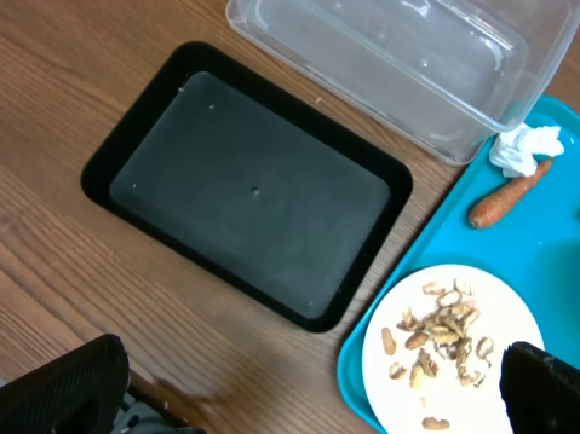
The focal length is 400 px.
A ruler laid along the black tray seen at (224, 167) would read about 27.5 centimeters.
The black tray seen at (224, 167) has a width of 19.1 centimeters.
